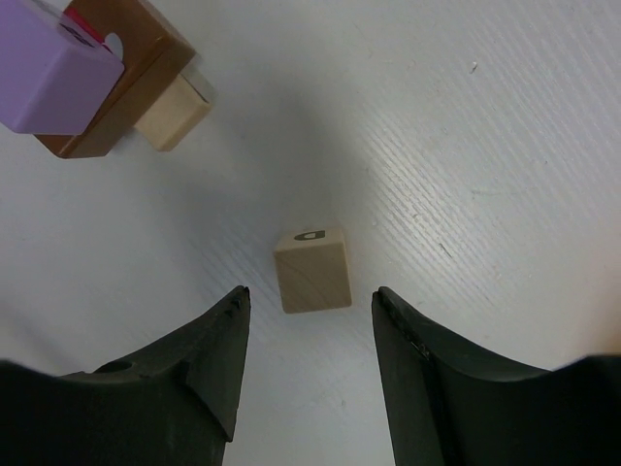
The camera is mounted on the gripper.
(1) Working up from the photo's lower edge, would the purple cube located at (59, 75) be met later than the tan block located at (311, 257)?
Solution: Yes
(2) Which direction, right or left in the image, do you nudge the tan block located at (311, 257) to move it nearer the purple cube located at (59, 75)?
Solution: Left
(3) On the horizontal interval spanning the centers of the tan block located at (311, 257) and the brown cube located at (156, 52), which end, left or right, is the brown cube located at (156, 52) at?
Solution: Left
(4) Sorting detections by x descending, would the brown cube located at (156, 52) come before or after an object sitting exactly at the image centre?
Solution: After
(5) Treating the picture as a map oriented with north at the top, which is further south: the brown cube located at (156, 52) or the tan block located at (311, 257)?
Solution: The tan block
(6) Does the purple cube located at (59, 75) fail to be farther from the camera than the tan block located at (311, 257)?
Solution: Yes
